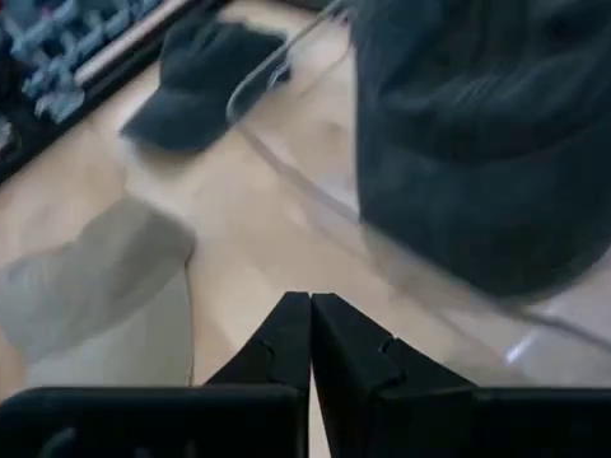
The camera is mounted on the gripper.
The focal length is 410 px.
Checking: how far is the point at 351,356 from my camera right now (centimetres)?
About 6.9 centimetres.
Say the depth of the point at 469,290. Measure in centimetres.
About 24.9 centimetres.
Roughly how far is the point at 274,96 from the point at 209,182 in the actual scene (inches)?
About 4.8 inches.
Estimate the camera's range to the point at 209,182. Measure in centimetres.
About 39.2 centimetres.
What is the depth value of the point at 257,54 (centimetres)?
About 42.8 centimetres.
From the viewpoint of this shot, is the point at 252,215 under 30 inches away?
Yes.
